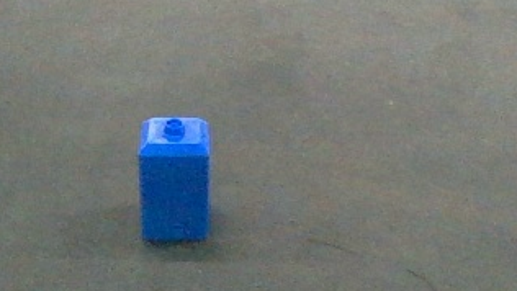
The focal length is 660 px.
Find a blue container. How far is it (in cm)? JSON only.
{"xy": [175, 143], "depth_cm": 41.7}
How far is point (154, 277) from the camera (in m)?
0.41
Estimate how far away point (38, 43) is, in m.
0.76
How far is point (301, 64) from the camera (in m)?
0.73
